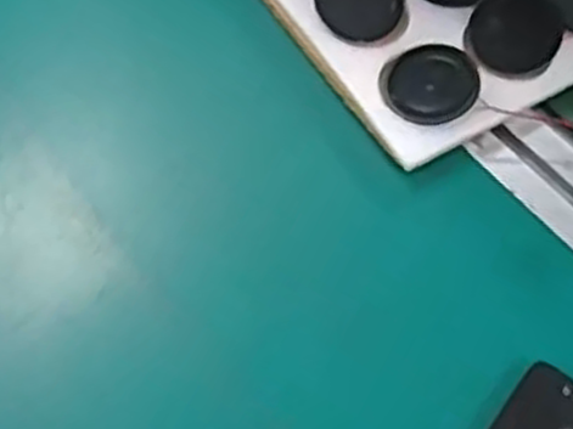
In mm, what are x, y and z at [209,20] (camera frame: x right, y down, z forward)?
(-38, -96, 454)

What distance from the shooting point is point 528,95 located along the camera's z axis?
428mm

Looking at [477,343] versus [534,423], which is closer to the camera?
[534,423]

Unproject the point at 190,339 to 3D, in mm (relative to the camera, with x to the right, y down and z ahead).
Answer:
(-42, 54, 406)

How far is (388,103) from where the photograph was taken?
1.382 ft

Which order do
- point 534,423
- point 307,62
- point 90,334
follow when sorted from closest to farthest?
1. point 534,423
2. point 90,334
3. point 307,62

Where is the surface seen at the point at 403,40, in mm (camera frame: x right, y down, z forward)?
(55, -82, 435)

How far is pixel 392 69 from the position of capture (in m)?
0.43

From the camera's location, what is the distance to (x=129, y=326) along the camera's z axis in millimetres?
402

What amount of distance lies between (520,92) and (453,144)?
0.04m

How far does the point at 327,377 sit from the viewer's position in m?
0.41

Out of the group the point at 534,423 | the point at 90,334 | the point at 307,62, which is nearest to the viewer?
the point at 534,423

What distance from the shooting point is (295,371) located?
40.6 centimetres

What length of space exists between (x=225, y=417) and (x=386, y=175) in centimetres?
12.6

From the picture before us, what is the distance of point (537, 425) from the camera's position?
0.36 metres

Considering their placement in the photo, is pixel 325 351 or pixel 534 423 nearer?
pixel 534 423

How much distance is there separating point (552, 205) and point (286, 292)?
0.12 meters

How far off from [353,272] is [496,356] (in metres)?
0.07

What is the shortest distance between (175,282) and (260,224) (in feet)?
0.15

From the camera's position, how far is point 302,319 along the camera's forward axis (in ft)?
1.35

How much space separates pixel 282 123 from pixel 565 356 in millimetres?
159

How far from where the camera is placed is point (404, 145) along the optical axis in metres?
0.41

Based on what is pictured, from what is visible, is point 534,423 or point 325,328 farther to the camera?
point 325,328
